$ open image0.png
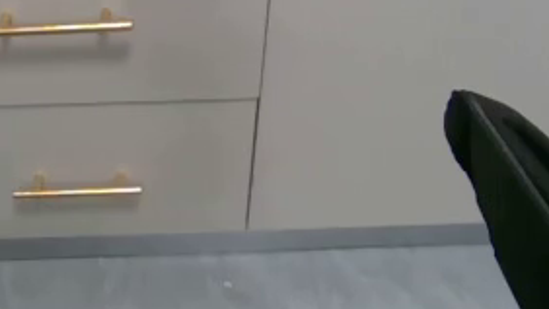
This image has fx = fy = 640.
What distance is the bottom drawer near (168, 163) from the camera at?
30.2in.

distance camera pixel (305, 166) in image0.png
32.0in.

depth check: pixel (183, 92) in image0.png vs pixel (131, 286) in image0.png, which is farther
Pixel (131, 286) in image0.png.

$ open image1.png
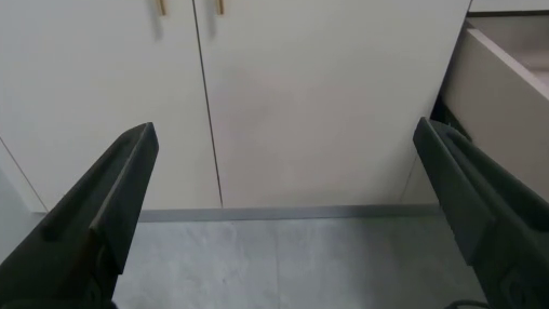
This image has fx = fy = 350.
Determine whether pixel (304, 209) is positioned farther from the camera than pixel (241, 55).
Yes.

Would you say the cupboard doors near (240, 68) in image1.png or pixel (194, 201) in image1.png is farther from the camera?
Pixel (194, 201) in image1.png.

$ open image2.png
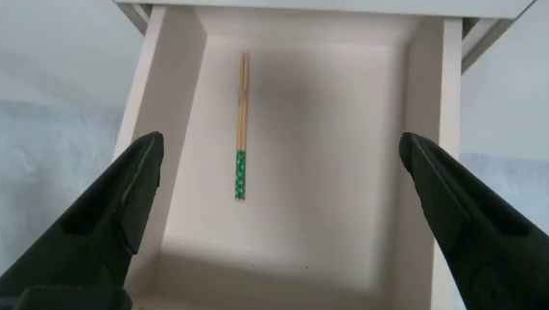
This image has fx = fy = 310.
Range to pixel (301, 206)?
17.9in.

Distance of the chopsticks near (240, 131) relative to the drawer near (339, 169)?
6.2in.

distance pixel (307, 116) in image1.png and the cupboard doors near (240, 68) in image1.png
5.8in.

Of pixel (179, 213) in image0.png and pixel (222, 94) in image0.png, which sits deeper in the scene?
Pixel (179, 213) in image0.png.

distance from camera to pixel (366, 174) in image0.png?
33.3in.

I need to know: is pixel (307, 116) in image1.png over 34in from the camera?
No.

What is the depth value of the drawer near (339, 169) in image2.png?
18.0in.

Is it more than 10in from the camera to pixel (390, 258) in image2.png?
Yes.

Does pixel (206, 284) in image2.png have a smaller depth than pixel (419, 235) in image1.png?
Yes.

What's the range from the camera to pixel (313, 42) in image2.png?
18.5in.

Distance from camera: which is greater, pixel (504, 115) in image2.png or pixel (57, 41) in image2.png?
Pixel (504, 115) in image2.png.

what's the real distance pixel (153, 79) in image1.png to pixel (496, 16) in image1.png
21.5in.

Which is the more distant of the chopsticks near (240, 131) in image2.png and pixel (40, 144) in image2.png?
Pixel (40, 144) in image2.png.

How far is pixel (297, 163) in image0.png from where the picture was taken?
31.8in.

